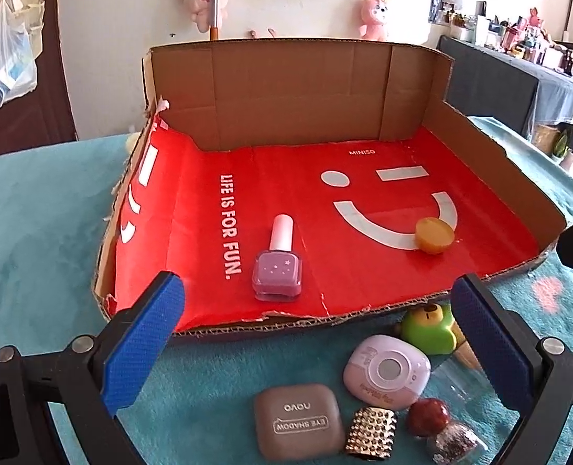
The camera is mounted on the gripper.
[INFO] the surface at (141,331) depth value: 0.085m
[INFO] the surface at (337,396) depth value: 0.188m
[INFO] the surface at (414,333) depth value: 0.196m
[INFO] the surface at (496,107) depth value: 1.090m
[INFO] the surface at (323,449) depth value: 0.151m
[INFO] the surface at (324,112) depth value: 0.378m
